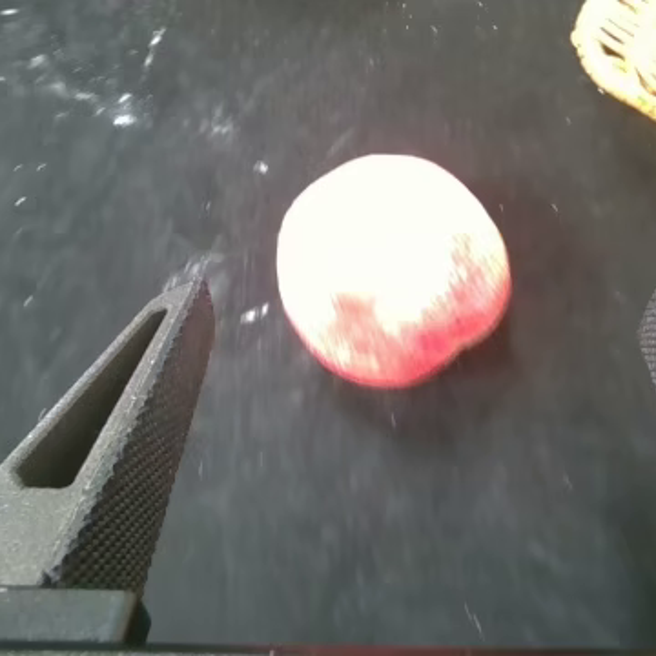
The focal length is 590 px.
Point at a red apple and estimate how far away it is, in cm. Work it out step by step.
Pixel: (392, 256)
Opposite edges: (295, 330), (480, 206)
Size in pixels = √((480 − 295)² + (330 − 206)²) = 223 px
Actual size ≈ 6.2 cm
Distance = focal length × actual size / size in pixels = 590 × 6.2 / 223 = 16.4 cm
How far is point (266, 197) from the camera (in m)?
0.228
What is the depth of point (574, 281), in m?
0.206
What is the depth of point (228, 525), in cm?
21.4
